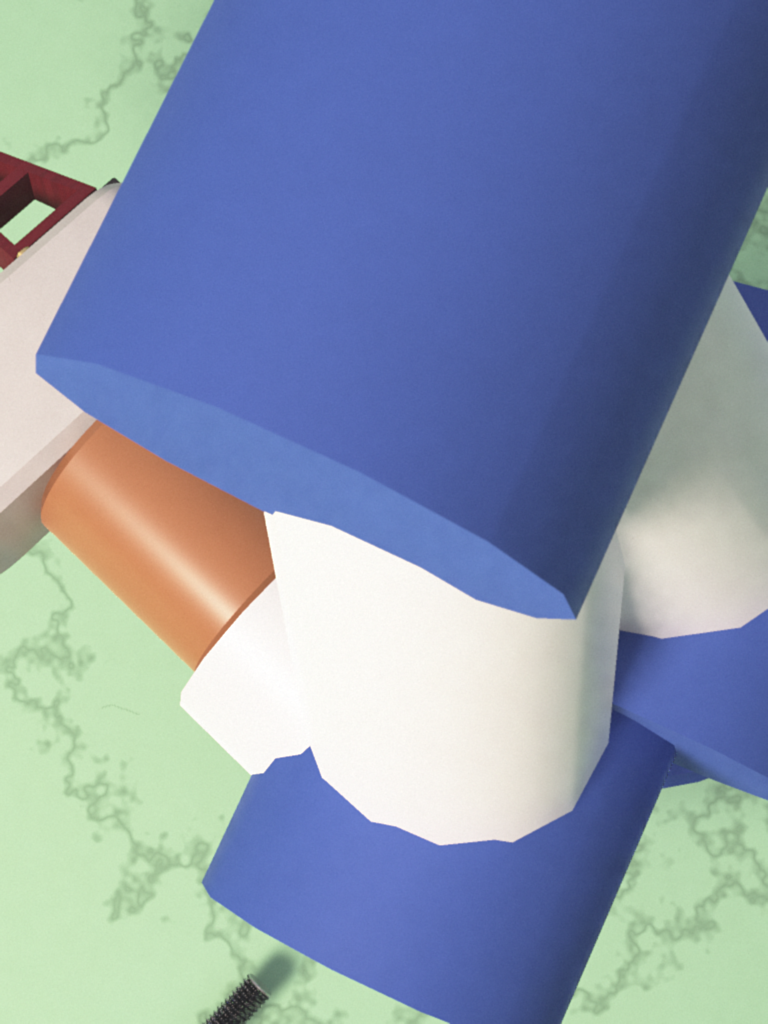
I'd like the distance from the camera to the surface at (201,252). [m]
0.252 meters
what depth is the surface at (357,511) at
[m]
0.281 meters
What's the range from the camera to the surface at (46,193)? [m]
0.497 meters
